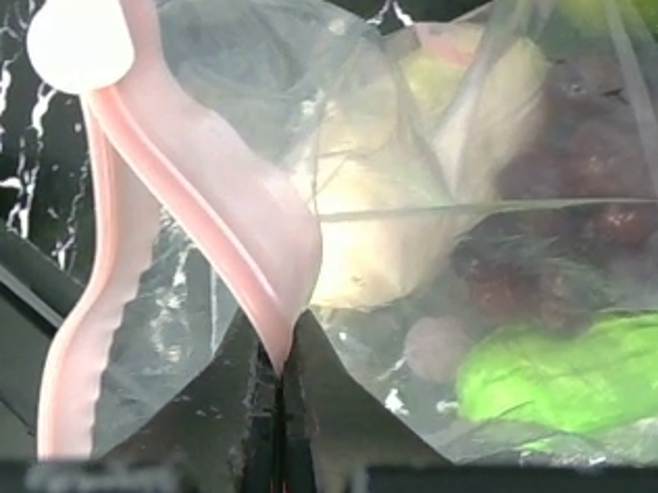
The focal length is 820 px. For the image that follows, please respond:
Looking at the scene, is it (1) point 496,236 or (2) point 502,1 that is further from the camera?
(2) point 502,1

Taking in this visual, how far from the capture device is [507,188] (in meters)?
0.27

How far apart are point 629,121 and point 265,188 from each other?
0.17 m

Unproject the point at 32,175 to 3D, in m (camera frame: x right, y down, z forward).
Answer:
(-0.173, -0.041, 0.464)

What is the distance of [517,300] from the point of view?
282 mm

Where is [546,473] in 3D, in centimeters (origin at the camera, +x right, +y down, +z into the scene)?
(0.9, 1.0, 3.5)

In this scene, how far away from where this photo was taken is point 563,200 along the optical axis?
275mm

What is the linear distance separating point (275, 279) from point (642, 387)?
18.6 cm

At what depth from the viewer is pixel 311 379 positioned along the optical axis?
104 millimetres

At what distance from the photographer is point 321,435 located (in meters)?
0.09

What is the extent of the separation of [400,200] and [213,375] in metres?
0.16

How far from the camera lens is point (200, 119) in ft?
0.42

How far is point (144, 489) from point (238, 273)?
0.09 metres

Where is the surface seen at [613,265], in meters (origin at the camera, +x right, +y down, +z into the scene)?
(0.094, 0.006, 0.277)

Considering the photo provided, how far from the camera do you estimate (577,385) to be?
272 mm

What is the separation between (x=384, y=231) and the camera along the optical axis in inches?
10.20

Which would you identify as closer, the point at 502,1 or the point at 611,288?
the point at 611,288

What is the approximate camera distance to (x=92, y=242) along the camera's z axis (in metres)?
0.45

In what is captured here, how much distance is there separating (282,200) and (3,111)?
1.272 ft

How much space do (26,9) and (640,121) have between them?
338 mm
